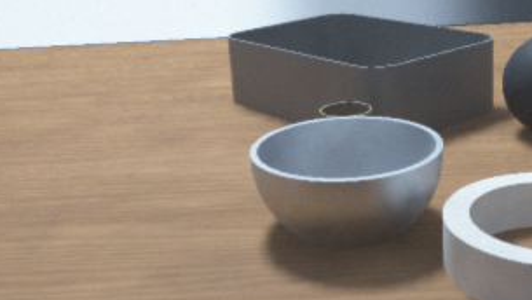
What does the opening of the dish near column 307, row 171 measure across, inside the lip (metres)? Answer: 0.091
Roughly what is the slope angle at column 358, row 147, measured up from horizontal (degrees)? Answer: 75
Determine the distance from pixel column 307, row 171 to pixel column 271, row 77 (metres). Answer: 0.166
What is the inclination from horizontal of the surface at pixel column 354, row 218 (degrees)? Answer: 70
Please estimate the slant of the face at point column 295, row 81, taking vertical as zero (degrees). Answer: 0
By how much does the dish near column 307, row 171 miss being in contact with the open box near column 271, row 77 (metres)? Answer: 0.069
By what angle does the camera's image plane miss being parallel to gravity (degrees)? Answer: 19
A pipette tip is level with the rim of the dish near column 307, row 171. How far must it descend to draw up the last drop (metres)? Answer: 0.038
